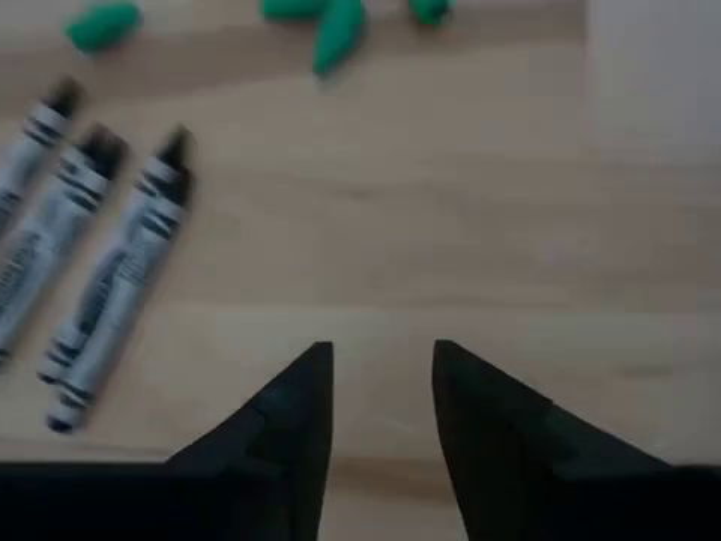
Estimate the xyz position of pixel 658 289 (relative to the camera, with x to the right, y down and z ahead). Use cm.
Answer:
(7.9, 0.5, 13.2)

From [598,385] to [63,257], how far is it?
6.74 inches

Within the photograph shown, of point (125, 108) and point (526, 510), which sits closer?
point (526, 510)

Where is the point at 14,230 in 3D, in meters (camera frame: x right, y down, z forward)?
(-0.124, -0.014, 0.168)

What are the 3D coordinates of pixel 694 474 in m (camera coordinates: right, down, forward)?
(0.026, 0.016, 0.039)

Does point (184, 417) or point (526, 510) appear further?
point (184, 417)

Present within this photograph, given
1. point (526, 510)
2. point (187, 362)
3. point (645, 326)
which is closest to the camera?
point (526, 510)

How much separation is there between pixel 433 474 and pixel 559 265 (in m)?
0.068

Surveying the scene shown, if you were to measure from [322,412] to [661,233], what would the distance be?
109 millimetres

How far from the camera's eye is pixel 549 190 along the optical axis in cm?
13.9

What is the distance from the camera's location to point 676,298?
13.1 cm

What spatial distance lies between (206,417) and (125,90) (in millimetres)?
115

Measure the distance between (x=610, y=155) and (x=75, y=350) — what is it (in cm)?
17.0

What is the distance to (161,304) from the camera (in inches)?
6.12

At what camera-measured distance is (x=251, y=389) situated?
0.484 feet

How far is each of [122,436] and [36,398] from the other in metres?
0.035

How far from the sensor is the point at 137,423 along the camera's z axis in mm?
153

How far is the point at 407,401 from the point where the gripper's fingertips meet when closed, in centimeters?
3.6

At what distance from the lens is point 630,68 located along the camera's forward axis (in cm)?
13.9

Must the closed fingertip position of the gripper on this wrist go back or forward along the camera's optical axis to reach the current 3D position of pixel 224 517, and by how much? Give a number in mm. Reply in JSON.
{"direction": "back", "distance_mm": 74}

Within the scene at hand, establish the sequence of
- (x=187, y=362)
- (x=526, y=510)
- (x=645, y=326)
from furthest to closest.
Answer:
1. (x=187, y=362)
2. (x=645, y=326)
3. (x=526, y=510)

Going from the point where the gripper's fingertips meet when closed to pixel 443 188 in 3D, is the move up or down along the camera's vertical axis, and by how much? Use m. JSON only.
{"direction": "up", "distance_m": 0.043}

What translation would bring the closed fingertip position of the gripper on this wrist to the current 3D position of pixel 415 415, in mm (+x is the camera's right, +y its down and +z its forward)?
(9, 22, 29)

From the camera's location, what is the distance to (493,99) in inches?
5.67

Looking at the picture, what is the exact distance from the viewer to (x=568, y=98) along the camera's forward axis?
141 mm

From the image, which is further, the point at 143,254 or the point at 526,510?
the point at 143,254

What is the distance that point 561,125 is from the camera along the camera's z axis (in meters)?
0.140
